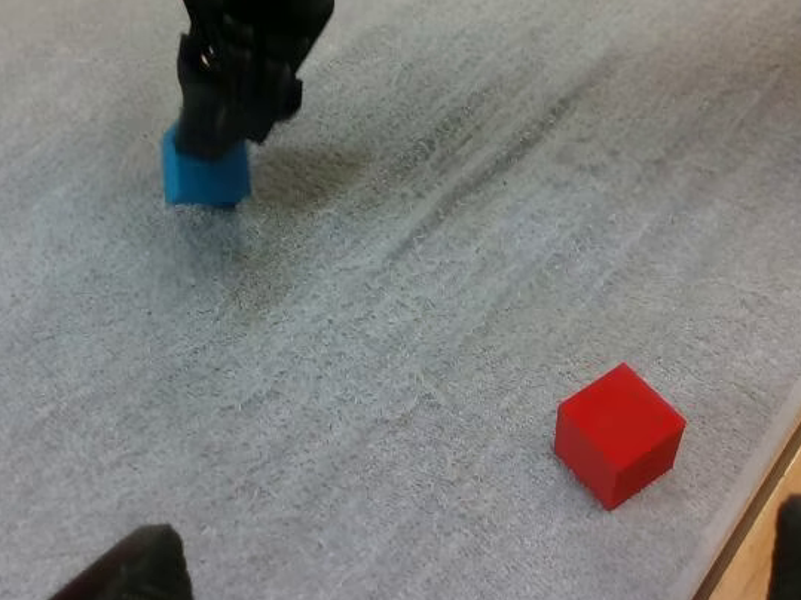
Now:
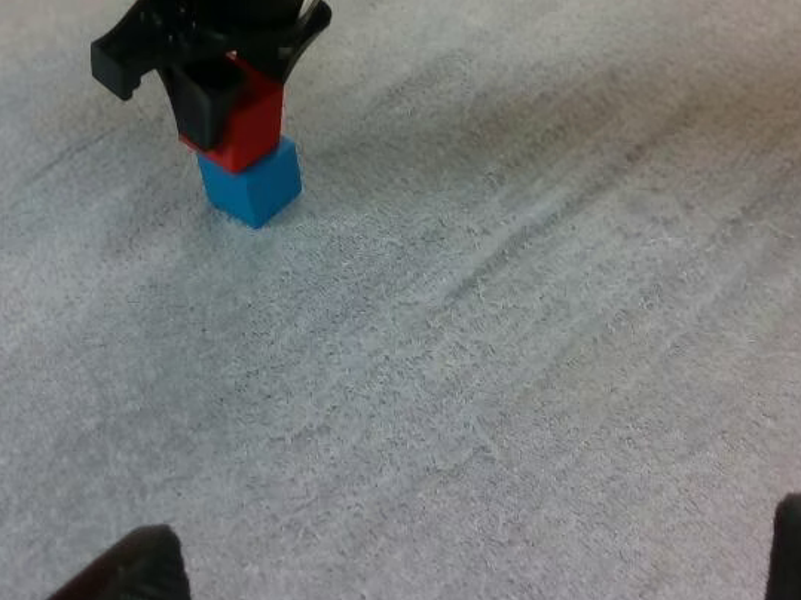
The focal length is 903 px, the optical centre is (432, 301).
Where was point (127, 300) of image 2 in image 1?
[72, 293]
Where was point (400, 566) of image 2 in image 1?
[354, 513]
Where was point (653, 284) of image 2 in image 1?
[583, 228]
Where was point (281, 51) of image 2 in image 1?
moved
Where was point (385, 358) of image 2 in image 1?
[329, 322]
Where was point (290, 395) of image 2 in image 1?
[238, 366]
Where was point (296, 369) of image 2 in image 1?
[242, 340]
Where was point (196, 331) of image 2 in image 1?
[142, 315]
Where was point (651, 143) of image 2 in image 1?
[575, 96]
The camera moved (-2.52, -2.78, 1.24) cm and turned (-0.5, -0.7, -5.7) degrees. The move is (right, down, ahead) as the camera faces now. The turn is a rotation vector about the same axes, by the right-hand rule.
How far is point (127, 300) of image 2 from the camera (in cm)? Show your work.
Match in image 1: (72, 293)
Lens distortion: small
Corrected for the turn = (72, 293) rotated by (0.5, 0.7, 5.7) degrees = (88, 250)
Disparity in y = 250 − 300 = -50 px
Pixels from centre = 250 − 301 = -51 px
Depth = (focal length × move down − pixels from centre × move ahead) / disparity = (903 × (-2.78) − (-51) × 1.24) / (-50) = (-2510.34 − (-63.24)) / (-50) = -2447.1 / (-50) = 48.9 cm
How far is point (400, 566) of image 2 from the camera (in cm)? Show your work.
Match in image 1: (354, 513)
Lens distortion: small
Corrected for the turn = (354, 513) rotated by (0.5, 0.7, 5.7) degrees = (345, 496)
Disparity in y = 496 − 566 = -70 px
Pixels from centre = 496 − 301 = 195 px
Depth = (focal length × move down − pixels from centre × move ahead) / disparity = (903 × (-2.78) − 195 × 1.24) / (-70) = (-2510.34 − 241.8) / (-70) = -2752.14 / (-70) = 39.3 cm
